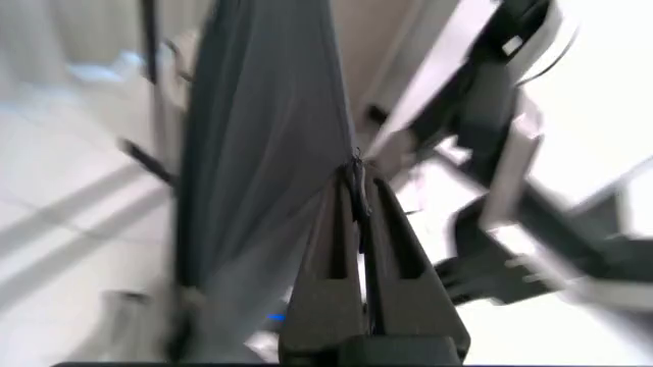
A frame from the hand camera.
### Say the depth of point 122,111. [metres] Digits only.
1.371

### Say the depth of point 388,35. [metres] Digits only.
1.517

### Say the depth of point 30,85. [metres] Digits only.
1.238

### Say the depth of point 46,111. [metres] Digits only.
1.250

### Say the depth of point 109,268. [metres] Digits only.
0.996

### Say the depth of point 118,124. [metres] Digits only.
1.325

